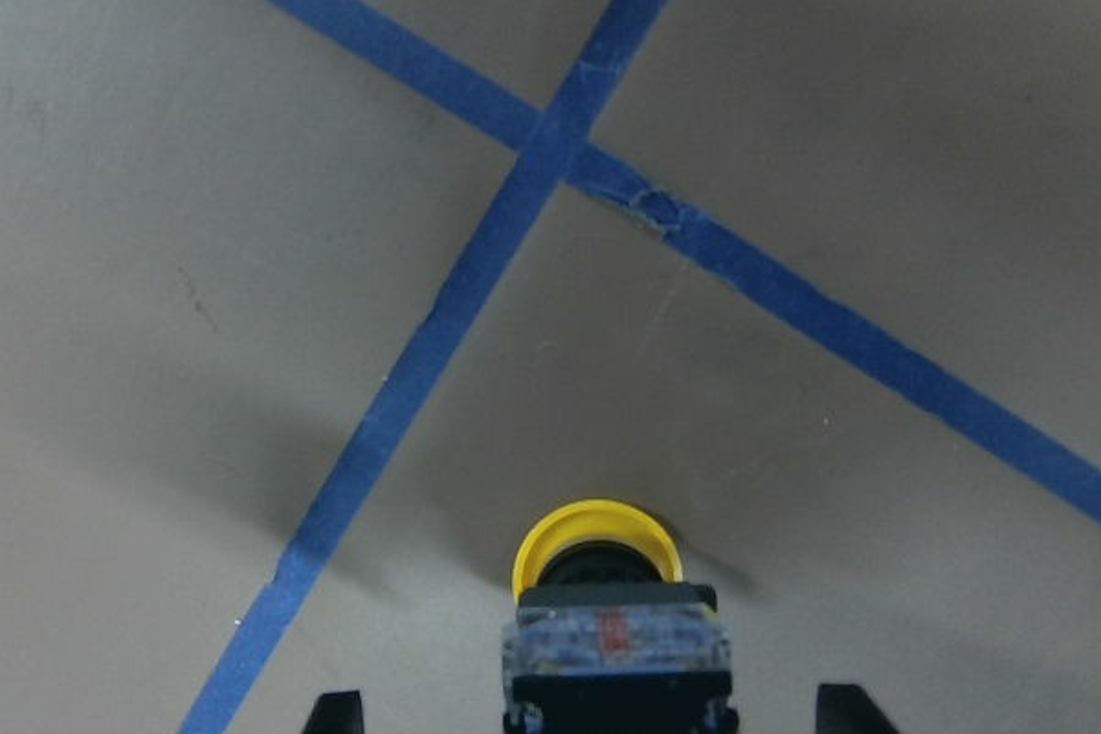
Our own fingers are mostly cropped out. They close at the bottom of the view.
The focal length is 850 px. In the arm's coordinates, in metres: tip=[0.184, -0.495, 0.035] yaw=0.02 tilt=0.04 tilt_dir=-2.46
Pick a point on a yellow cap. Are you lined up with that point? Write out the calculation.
Yellow cap: at (589, 518)
Where the gripper would land: (584, 715)
Gap right in the image ~ 0.003 m
Gap up in the image ~ 0.028 m
Image right, in the arm's axes = (cos(yaw), sin(yaw)) = (cos(0.02), sin(0.02)) = (1.000, 0.020)
Image up, in the arm's axes = (-sin(yaw), cos(yaw)) = (-0.020, 1.000)
Move = gap right * image right + gap up * image up = 0.003 * (1.000, 0.020) + 0.028 * (-0.020, 1.000) = (0.002, 0.028) m
Target = tip + move = (0.184, -0.495) + (0.002, 0.028) = (0.186, -0.467) m
Distance to move = sqrt(0.002**2 + 0.028**2) = 0.028 m
Lined up (within 0.02 m)? 0.028 >= 0.02, so no
